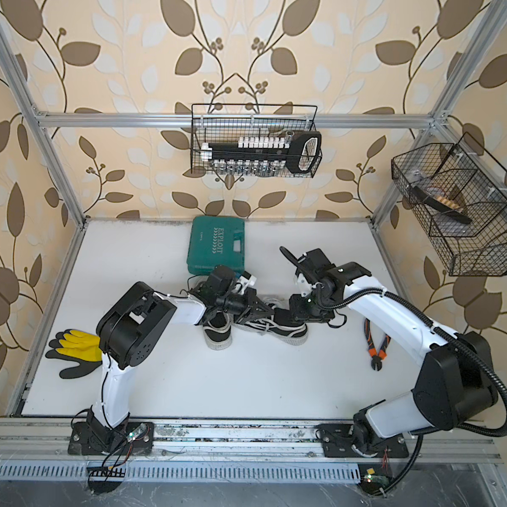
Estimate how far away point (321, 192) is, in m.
1.167
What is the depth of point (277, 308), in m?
0.909
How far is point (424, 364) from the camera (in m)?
0.448
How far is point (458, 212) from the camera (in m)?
0.767
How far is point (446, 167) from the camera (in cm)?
85.9
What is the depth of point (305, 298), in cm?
75.8
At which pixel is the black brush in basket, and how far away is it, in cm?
(437, 197), 76.6 cm
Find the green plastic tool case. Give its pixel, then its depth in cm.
(216, 241), 109.2 cm
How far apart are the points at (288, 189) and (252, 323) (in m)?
0.540
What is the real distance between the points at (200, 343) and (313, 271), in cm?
41.1
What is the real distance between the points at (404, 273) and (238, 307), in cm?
69.6
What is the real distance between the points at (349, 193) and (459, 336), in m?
0.814
